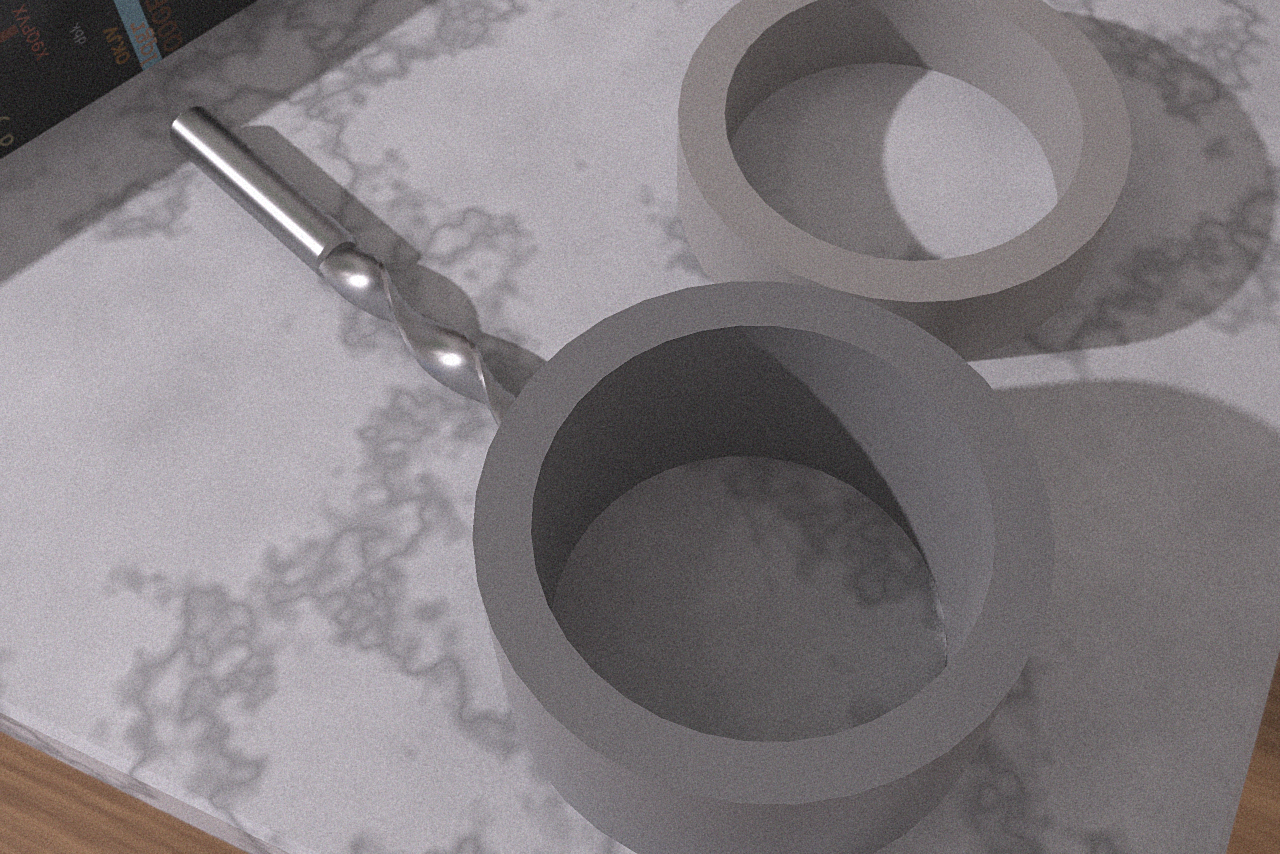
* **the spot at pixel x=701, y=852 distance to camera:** 25.3 centimetres.
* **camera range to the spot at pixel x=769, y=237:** 30.6 centimetres.
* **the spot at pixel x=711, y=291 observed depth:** 27.1 centimetres.
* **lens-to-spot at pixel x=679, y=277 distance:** 33.1 centimetres.
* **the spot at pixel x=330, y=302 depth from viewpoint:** 32.9 centimetres.
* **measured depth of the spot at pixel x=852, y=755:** 22.8 centimetres.
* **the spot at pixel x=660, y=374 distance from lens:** 27.4 centimetres.
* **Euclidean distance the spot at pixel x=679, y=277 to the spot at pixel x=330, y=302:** 7.6 centimetres.
